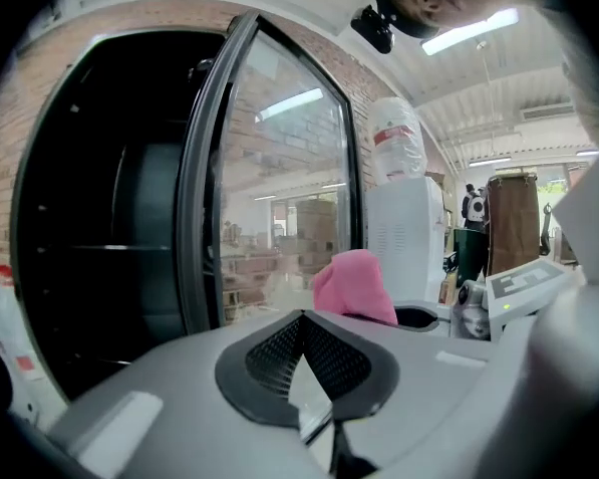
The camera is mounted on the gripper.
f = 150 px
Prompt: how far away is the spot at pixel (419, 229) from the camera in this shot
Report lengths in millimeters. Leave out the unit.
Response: 463

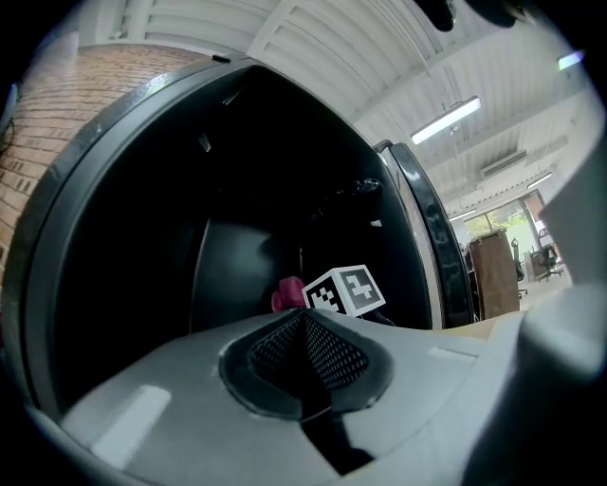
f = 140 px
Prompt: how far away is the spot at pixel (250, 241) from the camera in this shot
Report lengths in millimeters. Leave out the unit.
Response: 370

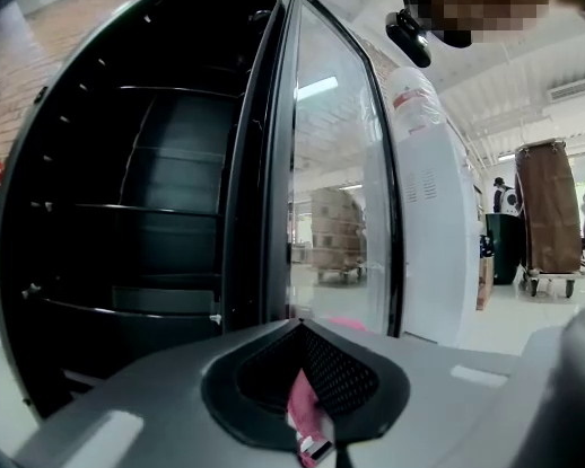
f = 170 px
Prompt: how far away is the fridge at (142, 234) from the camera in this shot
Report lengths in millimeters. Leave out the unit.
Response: 360

